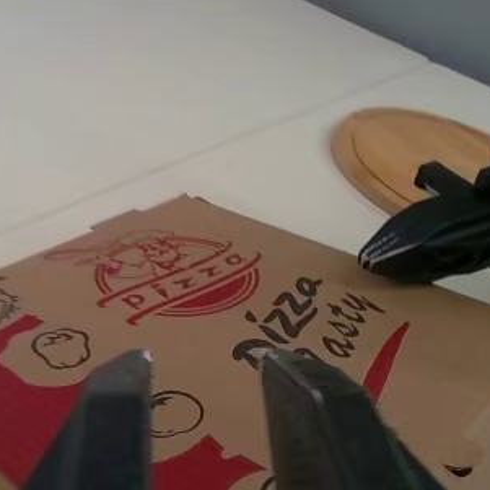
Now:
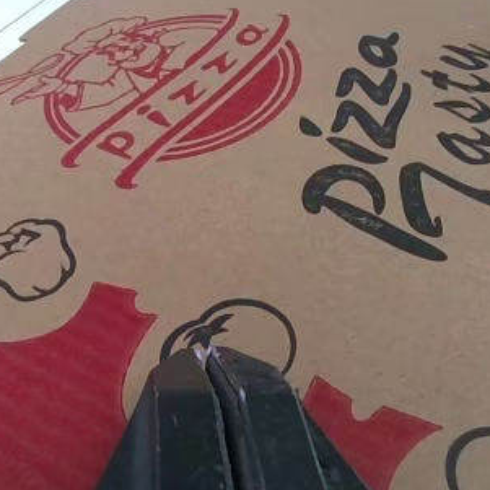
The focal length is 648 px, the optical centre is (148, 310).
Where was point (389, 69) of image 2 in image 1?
[309, 297]
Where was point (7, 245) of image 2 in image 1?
[52, 338]
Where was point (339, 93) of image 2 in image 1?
[275, 303]
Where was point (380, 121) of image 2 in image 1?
[293, 323]
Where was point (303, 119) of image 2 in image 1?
[249, 312]
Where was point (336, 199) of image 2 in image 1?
[252, 356]
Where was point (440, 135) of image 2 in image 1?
[324, 338]
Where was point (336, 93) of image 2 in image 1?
[273, 303]
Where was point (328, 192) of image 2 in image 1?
[248, 351]
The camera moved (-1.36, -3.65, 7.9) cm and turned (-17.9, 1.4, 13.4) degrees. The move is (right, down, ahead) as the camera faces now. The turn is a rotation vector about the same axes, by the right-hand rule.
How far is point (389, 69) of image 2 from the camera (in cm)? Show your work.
In image 1: (309, 297)
Lens distortion: small
Corrected for the turn = (309, 297) rotated by (17.9, -1.4, -13.4) degrees = (270, 50)
Shift in x = 270 − 389 = -119 px
Pixels from centre = 270 − 148 = 122 px
Depth = (focal length × move right − pixels from centre × move ahead) / shift = (648 × (-1.36) − 122 × 7.9) / (-119) = (-881.28 − 963.8) / (-119) = -1845.08 / (-119) = 15.5 cm
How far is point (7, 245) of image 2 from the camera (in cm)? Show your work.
In image 1: (52, 338)
Lens distortion: small
Corrected for the turn = (52, 338) rotated by (17.9, -1.4, -13.4) degrees = (18, 158)
Shift in y = 158 − 245 = -87 px
Pixels from centre = 158 − 310 = -152 px
Depth = (focal length × move down − pixels from centre × move ahead) / shift = (648 × (-3.65) − (-152) × 7.9) / (-87) = (-2365.2 − (-1200.8)) / (-87) = -1164.4 / (-87) = 13.4 cm
